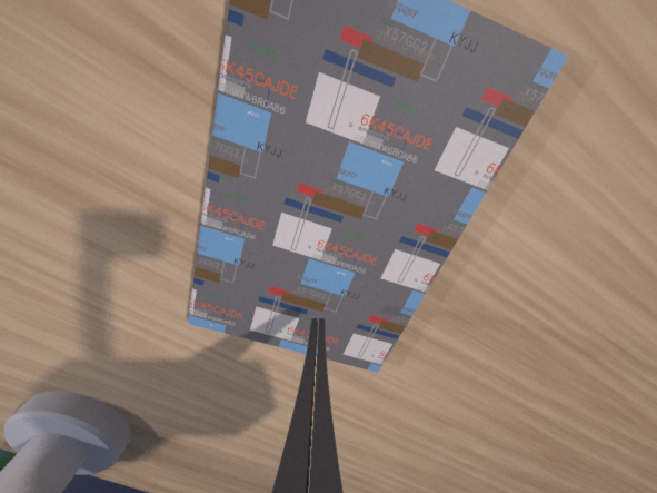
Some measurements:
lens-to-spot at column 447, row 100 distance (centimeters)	12
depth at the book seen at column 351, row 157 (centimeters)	13
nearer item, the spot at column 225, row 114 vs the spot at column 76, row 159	spot at column 225, row 114
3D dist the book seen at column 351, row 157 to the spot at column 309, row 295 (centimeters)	8
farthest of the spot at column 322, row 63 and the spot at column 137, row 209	spot at column 137, row 209
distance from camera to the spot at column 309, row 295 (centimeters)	16
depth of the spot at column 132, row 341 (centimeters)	20
